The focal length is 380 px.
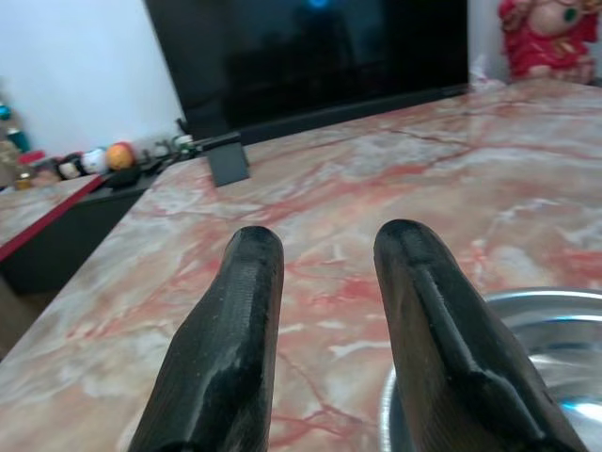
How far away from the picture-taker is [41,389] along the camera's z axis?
31.7cm

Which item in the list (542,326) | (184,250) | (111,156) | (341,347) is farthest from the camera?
(111,156)

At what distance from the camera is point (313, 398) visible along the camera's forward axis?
9.70 inches

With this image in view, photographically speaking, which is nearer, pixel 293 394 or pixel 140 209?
pixel 293 394

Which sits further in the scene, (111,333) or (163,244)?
(163,244)

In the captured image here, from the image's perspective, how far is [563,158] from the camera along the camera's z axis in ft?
1.516

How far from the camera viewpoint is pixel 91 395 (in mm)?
297

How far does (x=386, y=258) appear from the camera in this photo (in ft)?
0.321

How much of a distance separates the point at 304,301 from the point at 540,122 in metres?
0.497

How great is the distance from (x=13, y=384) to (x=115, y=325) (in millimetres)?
90

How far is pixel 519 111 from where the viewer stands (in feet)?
2.144

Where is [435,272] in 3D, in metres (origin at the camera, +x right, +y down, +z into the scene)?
(0.027, 0.009, 0.076)

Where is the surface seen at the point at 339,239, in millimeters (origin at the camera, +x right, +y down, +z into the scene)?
(39, 14, 412)

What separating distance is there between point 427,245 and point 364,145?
0.612 m

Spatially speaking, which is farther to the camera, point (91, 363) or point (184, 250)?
point (184, 250)

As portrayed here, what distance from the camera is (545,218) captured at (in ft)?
1.186

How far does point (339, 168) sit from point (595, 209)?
0.341 metres

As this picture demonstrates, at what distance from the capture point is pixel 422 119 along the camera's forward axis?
2.431ft

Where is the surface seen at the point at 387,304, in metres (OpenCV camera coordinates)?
(0.022, 0.021, 0.100)

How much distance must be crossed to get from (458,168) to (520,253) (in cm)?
20.8

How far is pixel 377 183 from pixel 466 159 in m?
0.128

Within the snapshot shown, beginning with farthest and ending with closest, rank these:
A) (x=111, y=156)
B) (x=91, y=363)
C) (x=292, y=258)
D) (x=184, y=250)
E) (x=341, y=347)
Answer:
(x=111, y=156) → (x=184, y=250) → (x=292, y=258) → (x=91, y=363) → (x=341, y=347)

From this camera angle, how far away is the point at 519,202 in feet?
1.295
